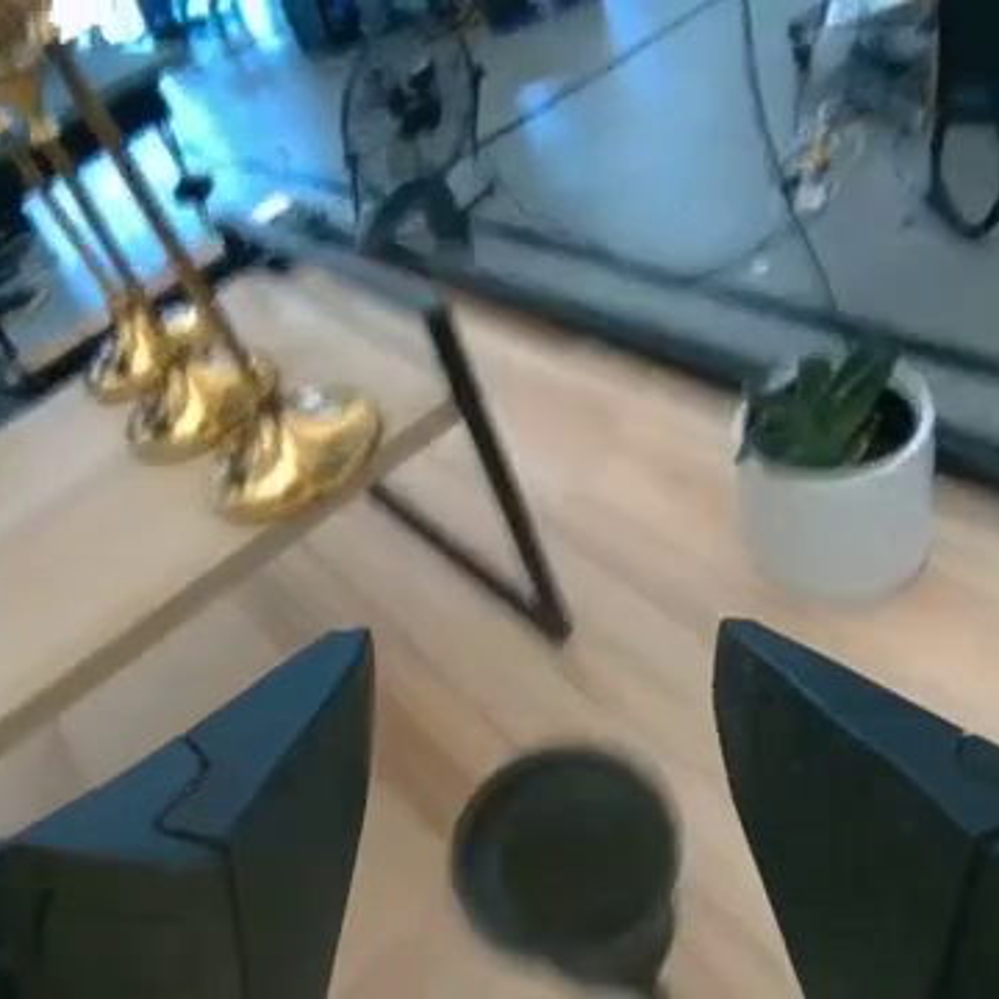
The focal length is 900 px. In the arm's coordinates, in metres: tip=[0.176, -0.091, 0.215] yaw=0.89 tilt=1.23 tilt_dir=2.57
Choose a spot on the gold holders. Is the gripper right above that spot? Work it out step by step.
Gold holders: at (298, 456)
Spot straight below the gripper: below the image
Offset right in the image ≈ -0.097 m
Offset up in the image ≈ 0.169 m
Image right, in the arm's axes = (cos(yaw), sin(yaw)) = (cos(0.89), sin(0.89)) = (0.629, 0.777)
Image up, in the arm's axes = (-sin(yaw), cos(yaw)) = (-0.777, 0.629)
Move = offset right × image right + offset up × image up = -0.097 × (0.629, 0.777) + 0.169 × (-0.777, 0.629) = (-0.192, 0.031) m
Target = tip + move = (0.176, -0.091) + (-0.192, 0.031) = (-0.016, -0.060) m
Distance to move = √((-0.192)² + 0.031²) = 0.194 m
Lined up (within 0.02 m)? 0.194 ≥ 0.02, so no
